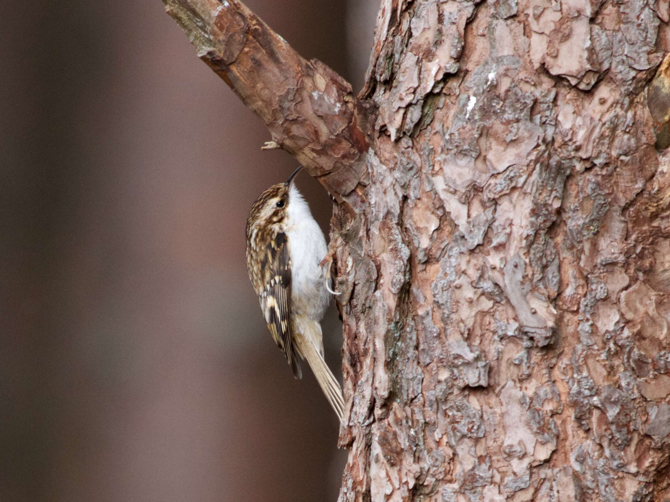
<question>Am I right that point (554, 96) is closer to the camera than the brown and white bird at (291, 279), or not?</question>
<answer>yes</answer>
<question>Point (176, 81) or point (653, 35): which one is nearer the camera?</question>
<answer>Point (653, 35), it seems.</answer>
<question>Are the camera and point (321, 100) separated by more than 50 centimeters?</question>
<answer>no</answer>
